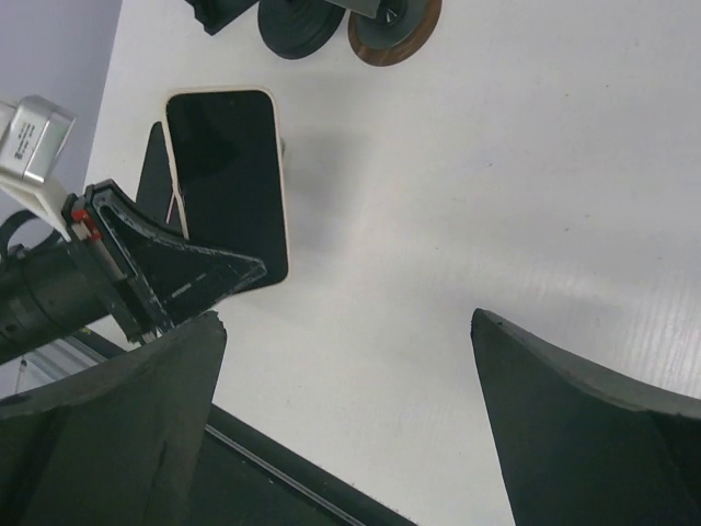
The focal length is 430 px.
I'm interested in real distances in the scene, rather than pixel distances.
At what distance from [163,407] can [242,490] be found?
0.40 m

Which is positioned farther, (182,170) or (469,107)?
(469,107)

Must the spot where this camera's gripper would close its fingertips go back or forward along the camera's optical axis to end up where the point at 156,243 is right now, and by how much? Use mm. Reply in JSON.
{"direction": "forward", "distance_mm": 121}

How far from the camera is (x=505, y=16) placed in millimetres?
342

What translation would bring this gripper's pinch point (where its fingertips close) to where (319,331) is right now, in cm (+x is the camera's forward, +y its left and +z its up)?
(26.1, 3.0, -4.2)

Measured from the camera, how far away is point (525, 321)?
317 millimetres

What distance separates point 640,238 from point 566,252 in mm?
45

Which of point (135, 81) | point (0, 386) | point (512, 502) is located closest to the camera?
point (512, 502)

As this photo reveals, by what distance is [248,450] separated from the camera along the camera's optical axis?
1.458ft

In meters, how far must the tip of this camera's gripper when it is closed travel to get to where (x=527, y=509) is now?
0.08

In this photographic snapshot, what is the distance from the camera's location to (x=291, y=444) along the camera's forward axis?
16.41 inches

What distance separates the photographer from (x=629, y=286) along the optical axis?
28.5 centimetres

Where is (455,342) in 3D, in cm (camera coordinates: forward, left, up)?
(34.3, -8.3, -5.9)

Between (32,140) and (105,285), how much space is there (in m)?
0.09

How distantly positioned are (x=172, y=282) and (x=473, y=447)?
254 millimetres

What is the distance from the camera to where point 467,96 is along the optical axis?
1.160 feet

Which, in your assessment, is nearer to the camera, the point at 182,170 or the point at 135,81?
the point at 182,170

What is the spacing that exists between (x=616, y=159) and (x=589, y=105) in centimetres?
4.5

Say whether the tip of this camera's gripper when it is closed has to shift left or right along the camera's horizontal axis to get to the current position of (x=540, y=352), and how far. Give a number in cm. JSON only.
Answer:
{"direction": "right", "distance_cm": 4.6}

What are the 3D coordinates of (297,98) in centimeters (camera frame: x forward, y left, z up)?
(44.9, 5.7, 18.0)

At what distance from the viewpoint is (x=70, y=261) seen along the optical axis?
25.4cm

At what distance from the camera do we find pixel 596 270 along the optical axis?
29.6 cm

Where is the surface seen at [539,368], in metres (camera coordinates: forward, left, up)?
(0.095, -0.042, -0.022)

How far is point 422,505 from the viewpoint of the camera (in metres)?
0.34

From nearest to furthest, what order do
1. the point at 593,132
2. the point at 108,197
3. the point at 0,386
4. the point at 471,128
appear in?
1. the point at 108,197
2. the point at 593,132
3. the point at 471,128
4. the point at 0,386

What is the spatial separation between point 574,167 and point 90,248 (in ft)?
1.06

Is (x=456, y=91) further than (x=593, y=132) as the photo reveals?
Yes
